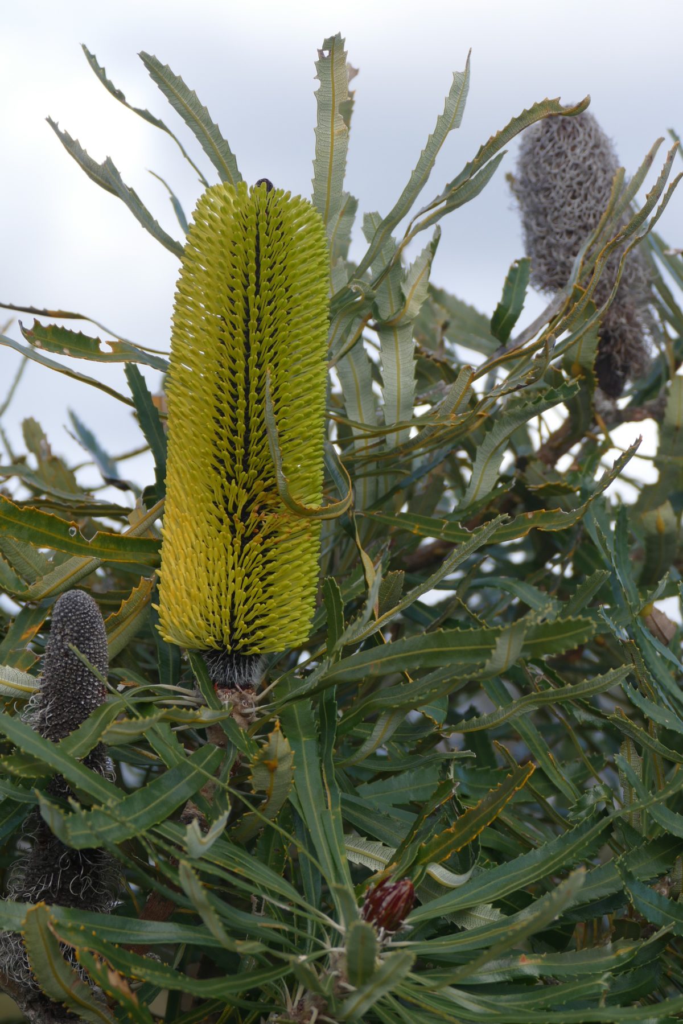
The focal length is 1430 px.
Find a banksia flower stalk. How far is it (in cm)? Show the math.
Position in the image: (229, 435)
Opposite edges: (229, 681), (257, 185)
Apparent size = √((257 - 229)² + (681 - 185)²) = 497 px
Real size ≈ 20.6 cm
Distance from the camera = focal length × real size / apparent size = 1430 × 20.6 / 497 = 59.3 cm
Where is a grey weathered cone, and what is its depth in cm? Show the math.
Position in the image: (567, 221)
Opposite edges: (545, 119), (622, 389)
Apparent size = √((622 - 545)² + (389 - 119)²) = 281 px
Real size ≈ 18.7 cm
Distance from the camera = focal length × real size / apparent size = 1430 × 18.7 / 281 = 95.2 cm
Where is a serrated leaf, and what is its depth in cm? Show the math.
Position in the image: (421, 166)
Opposite edges: (359, 276), (468, 56)
Apparent size = √((468 - 359)² + (276 - 56)²) = 246 px
Real size ≈ 11.2 cm
Distance from the camera = focal length × real size / apparent size = 1430 × 11.2 / 246 = 65.1 cm
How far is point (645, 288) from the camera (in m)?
1.003
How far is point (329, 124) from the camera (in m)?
0.652
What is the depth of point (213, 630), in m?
0.588
